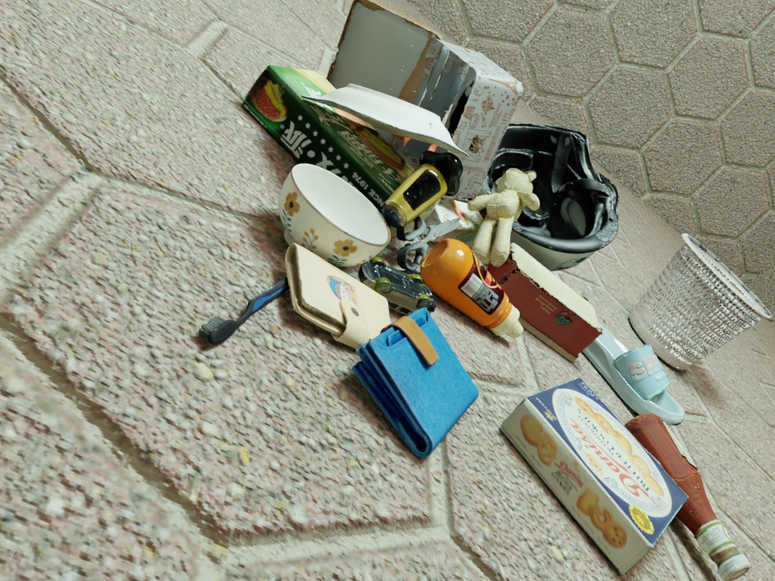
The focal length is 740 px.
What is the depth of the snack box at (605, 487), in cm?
77.4
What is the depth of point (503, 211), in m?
0.967
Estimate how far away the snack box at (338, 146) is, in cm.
90.5
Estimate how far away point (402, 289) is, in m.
0.735
